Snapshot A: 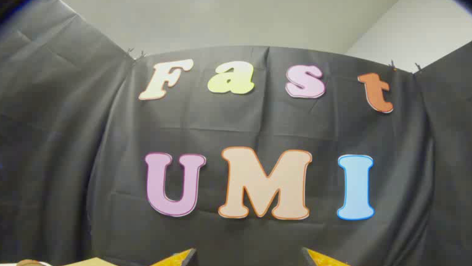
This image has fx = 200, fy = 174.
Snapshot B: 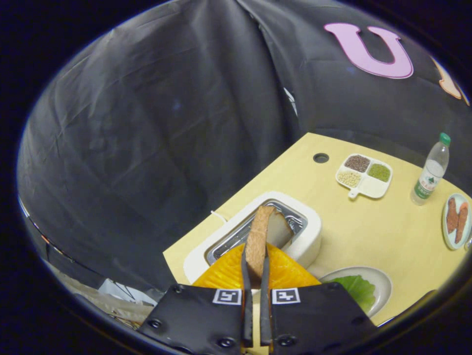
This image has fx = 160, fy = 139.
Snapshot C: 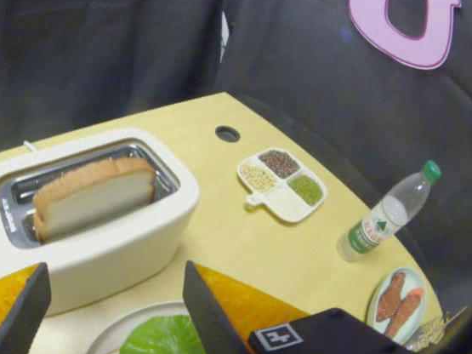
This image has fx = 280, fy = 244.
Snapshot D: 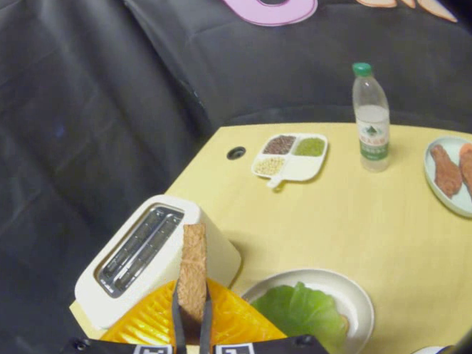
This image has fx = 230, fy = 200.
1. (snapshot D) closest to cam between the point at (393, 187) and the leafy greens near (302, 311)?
the leafy greens near (302, 311)
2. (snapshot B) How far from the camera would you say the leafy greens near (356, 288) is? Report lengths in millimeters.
154 mm
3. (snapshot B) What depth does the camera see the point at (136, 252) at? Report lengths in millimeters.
653 mm
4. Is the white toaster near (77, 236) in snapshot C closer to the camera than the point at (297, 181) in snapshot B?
yes
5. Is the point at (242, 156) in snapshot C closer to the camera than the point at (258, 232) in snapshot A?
yes
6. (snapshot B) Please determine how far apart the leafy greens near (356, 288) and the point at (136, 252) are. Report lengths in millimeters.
935 mm
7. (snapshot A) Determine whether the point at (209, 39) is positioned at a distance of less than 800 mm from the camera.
no
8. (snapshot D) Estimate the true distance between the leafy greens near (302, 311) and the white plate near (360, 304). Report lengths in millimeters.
80 mm
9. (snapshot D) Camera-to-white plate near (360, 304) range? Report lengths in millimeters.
229 mm
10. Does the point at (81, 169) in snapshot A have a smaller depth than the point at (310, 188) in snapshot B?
no
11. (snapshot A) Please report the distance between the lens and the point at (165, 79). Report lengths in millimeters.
1130 mm
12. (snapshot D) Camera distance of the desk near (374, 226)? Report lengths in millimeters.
323 mm
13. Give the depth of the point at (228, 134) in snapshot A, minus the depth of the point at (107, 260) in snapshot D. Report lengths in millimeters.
656 mm
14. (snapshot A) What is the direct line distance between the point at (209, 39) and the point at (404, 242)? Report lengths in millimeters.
2531 mm
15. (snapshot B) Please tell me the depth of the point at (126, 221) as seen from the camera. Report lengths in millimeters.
590 mm
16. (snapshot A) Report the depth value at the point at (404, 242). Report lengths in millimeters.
533 mm
